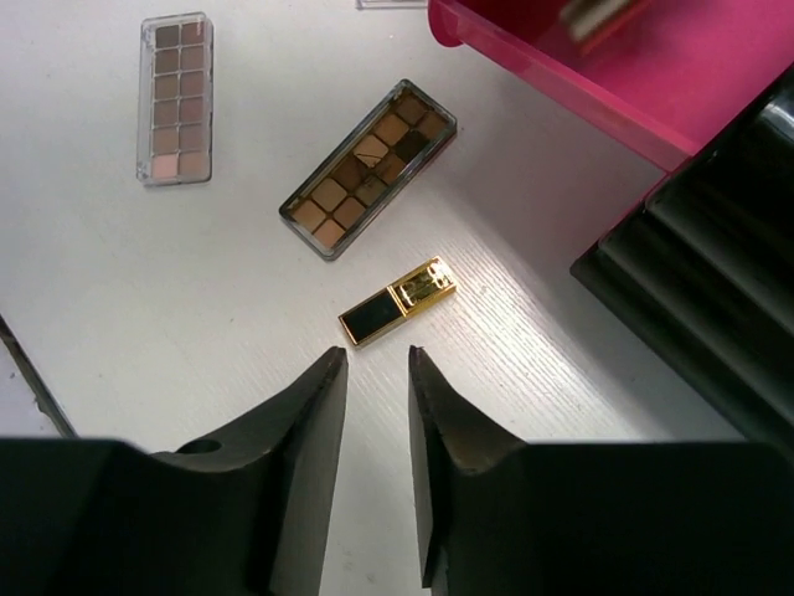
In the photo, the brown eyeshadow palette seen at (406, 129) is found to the right of the gripper.
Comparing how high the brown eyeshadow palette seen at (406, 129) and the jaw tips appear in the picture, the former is higher.
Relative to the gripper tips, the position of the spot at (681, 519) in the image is lower.
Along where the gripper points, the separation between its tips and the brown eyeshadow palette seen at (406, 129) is 224 millimetres.
